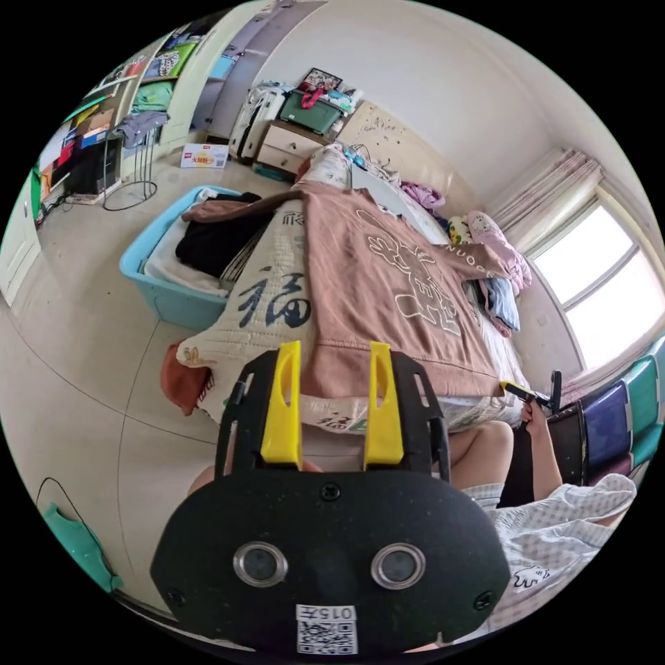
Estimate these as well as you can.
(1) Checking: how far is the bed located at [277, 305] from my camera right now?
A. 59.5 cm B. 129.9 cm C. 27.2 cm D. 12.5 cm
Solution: C
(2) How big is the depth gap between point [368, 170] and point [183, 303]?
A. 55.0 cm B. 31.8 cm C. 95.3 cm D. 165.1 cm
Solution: C
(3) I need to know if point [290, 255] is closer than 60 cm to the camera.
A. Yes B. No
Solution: A
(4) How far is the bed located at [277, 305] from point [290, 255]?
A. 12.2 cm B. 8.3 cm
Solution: A
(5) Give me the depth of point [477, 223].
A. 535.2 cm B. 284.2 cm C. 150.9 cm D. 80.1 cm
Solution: C
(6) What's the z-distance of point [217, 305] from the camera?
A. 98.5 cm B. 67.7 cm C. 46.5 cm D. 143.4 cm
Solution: C
